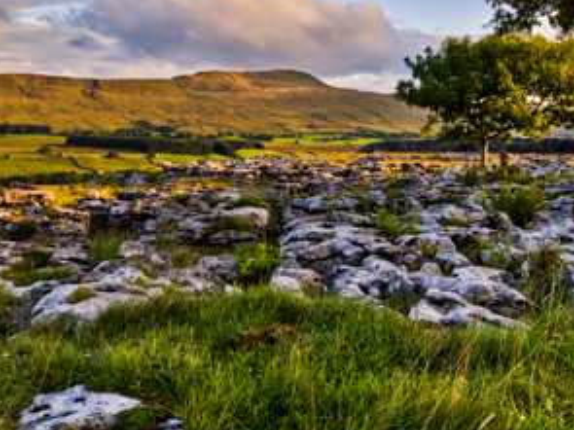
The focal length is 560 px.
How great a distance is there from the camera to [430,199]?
2077 centimetres

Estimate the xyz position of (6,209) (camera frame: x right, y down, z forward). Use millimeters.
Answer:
(-10808, -373, 21257)

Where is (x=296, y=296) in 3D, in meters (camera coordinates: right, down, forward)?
(0.10, 1.02, 7.80)

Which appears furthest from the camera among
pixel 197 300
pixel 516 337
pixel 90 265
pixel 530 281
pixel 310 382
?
pixel 90 265

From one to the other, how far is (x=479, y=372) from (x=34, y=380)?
428 cm

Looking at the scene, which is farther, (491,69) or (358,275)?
(491,69)

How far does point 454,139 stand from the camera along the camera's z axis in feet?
120

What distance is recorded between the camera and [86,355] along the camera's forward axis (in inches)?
240

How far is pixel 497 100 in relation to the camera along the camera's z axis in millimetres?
33407

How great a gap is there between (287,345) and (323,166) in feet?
139

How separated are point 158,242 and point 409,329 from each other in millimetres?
9957

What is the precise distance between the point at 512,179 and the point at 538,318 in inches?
863

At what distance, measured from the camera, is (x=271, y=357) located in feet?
19.0

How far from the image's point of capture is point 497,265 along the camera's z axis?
10955mm

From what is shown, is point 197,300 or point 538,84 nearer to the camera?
point 197,300

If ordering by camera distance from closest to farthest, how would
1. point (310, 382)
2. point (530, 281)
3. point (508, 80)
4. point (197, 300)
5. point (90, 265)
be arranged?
1. point (310, 382)
2. point (197, 300)
3. point (530, 281)
4. point (90, 265)
5. point (508, 80)

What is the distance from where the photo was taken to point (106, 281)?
371 inches

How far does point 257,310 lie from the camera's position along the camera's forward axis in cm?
762

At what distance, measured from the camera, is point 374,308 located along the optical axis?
7524 mm

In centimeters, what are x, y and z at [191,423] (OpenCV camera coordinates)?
(-72, 149, 442)

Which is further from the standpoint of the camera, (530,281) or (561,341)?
(530,281)

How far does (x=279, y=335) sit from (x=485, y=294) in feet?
12.7

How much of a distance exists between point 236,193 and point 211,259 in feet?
44.4
